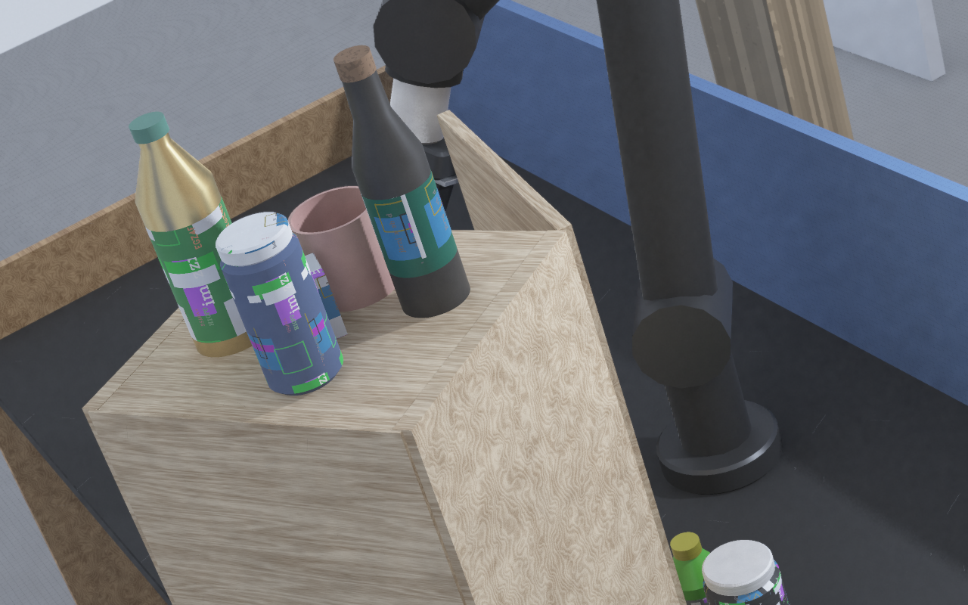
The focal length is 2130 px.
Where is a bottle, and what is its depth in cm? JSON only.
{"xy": [187, 235], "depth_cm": 174.0}
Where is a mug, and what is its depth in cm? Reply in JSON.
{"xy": [343, 246], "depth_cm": 177.3}
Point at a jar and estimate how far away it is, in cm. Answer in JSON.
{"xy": [743, 575], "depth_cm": 205.4}
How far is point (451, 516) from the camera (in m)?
1.67
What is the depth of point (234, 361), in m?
1.79
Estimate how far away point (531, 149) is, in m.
3.19
